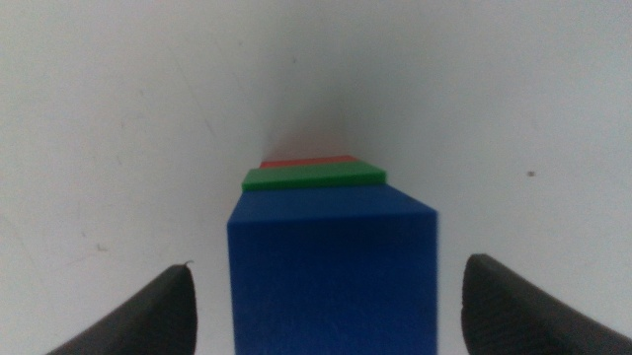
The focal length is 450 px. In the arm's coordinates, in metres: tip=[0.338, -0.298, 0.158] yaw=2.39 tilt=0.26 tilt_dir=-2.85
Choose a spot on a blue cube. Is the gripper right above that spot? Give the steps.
Blue cube: pixel (332, 246)
Spot straight below the gripper: (320, 268)
Offset right in the image: about 0.004 m
Offset up in the image: about 0.007 m
Image right, in the arm's axes = (cos(yaw), sin(yaw)) = (cos(2.39), sin(2.39)) = (-0.731, 0.683)
Image up, in the arm's axes = (-sin(yaw), cos(yaw)) = (-0.683, -0.731)
Move = offset right * image right + offset up * image up = 0.004 * (-0.731, 0.683) + 0.007 * (-0.683, -0.731) = (-0.008, -0.002) m
New position = tip + move = (0.338, -0.298) + (-0.008, -0.002) = (0.330, -0.300) m
Distance to move = sqrt((-0.008)^2 + (-0.002)^2) = 0.008 m
Lined up (within 0.02 m)? 0.008 < 0.02, so yes
